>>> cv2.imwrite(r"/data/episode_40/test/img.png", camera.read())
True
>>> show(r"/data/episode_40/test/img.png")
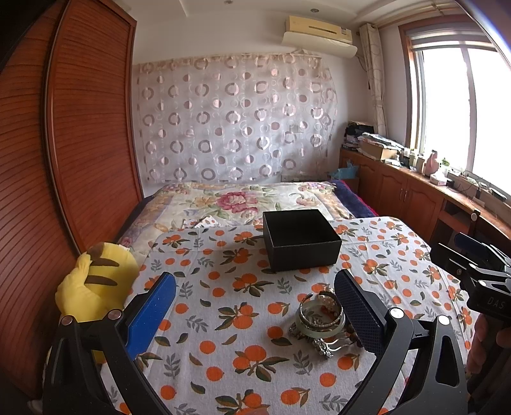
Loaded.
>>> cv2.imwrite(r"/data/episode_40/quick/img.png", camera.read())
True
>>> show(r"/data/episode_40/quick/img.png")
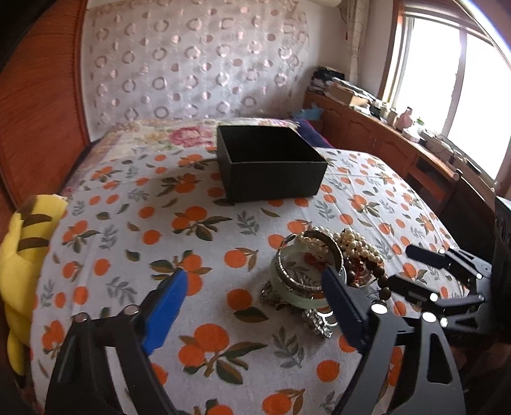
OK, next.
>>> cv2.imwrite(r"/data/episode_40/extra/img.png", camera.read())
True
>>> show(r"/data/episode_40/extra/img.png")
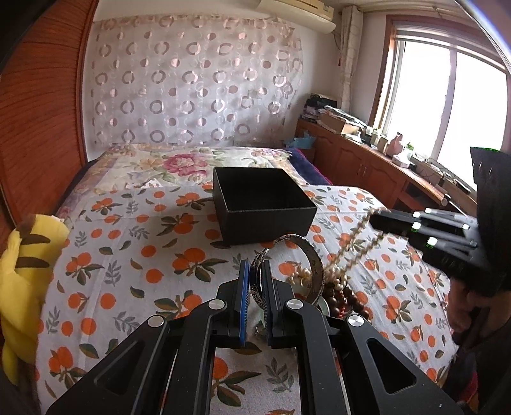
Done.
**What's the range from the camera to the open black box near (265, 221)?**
Around 0.248 m.

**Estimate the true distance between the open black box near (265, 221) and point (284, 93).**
roughly 2.154 m

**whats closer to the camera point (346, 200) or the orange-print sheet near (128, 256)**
The orange-print sheet near (128, 256) is in front.

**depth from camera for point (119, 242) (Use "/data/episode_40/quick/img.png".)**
About 0.177 m from the camera.

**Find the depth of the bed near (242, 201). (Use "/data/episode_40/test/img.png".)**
I'd estimate 1.262 m.

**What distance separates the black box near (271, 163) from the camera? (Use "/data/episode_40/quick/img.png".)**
It's 0.212 m away.

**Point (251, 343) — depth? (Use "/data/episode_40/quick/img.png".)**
About 0.131 m.

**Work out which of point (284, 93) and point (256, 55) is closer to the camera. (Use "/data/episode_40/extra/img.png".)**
point (256, 55)

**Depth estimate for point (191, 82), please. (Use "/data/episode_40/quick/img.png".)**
It's about 1.546 m away.

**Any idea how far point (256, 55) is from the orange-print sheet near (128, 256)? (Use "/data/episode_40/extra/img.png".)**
Roughly 2.173 m in a straight line.

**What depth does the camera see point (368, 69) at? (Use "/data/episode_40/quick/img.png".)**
Looks like 1.370 m.

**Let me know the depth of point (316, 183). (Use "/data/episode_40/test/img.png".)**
It's 1.569 m away.

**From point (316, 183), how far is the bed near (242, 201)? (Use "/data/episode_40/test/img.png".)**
approx 0.693 m

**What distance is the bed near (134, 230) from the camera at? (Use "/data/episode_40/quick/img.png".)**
Estimated at 0.192 m.

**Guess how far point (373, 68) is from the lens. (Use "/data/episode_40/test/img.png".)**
Approximately 1.423 m.

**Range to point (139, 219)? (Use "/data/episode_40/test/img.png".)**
That's 0.933 m.

